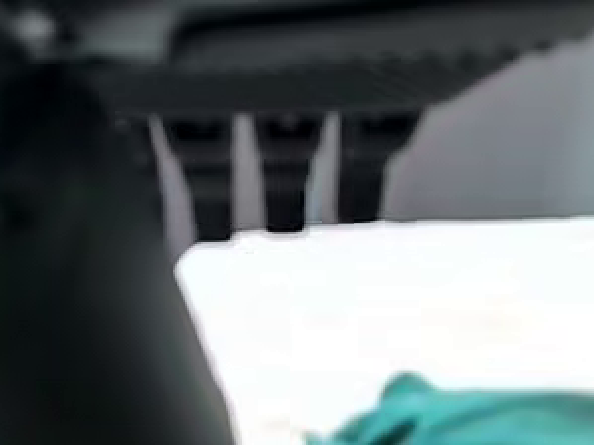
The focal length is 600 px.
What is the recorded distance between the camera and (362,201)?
0.520 feet

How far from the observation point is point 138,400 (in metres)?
0.066

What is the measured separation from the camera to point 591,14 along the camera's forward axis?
0.055 metres

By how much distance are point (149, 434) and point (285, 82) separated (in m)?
0.043

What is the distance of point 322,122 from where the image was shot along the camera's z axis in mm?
111

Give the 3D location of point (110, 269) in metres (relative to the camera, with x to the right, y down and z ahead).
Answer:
(-0.019, 0.005, 0.060)

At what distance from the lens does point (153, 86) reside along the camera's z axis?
68mm

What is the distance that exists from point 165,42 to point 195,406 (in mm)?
41

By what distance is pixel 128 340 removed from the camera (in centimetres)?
6.4

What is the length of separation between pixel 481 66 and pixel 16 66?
0.151 feet

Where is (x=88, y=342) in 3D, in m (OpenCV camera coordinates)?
(-0.022, 0.013, 0.062)

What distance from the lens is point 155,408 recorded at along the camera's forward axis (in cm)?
6.7

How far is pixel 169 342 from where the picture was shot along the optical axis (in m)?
0.068

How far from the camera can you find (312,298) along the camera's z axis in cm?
65.8

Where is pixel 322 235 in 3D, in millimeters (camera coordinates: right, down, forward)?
(43, 22, 1004)
